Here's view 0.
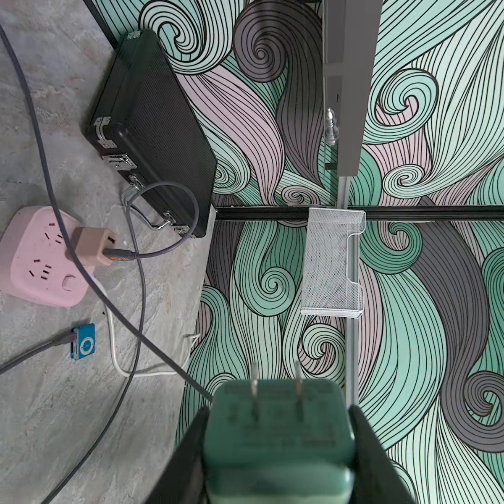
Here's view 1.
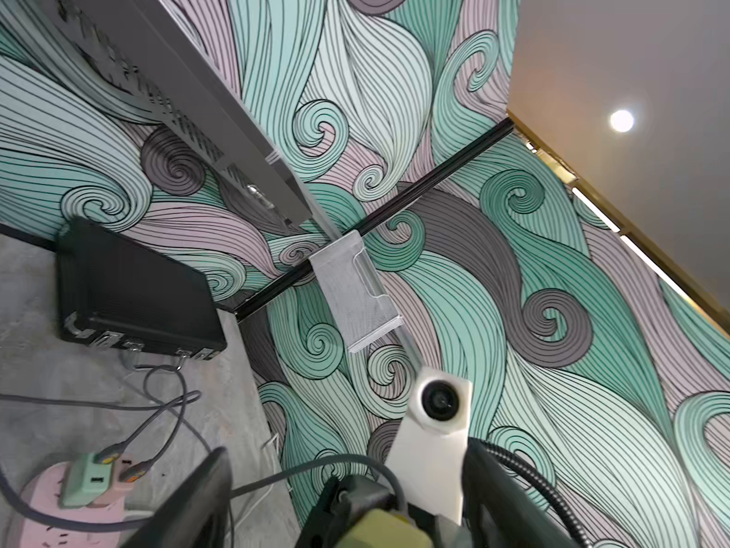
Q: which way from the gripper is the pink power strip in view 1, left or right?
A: left
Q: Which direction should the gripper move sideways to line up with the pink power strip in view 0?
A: left
